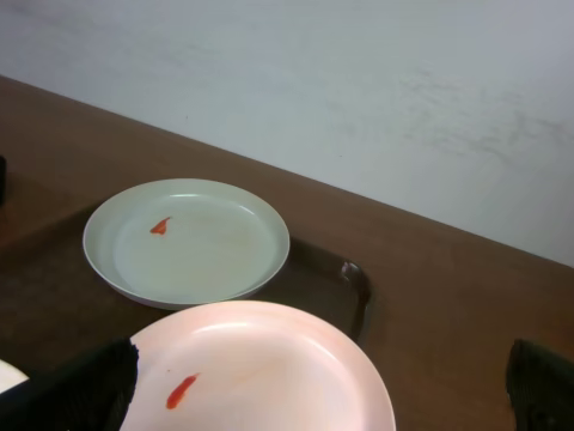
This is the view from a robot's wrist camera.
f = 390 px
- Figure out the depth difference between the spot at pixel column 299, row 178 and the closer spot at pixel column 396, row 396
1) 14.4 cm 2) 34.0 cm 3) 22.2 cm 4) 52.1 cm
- 2) 34.0 cm
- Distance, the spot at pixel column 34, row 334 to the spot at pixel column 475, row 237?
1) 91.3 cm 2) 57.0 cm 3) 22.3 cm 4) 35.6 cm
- 2) 57.0 cm
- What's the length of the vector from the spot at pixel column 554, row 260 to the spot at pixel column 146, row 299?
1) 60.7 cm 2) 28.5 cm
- 1) 60.7 cm
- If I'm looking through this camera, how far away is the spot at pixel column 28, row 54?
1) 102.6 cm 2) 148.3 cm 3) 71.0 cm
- 3) 71.0 cm
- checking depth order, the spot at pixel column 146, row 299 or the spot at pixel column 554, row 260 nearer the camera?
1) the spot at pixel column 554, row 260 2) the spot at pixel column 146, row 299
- 2) the spot at pixel column 146, row 299
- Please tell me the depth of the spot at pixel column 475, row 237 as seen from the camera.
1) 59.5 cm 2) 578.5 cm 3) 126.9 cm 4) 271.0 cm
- 1) 59.5 cm
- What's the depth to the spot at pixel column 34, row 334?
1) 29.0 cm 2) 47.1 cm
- 1) 29.0 cm
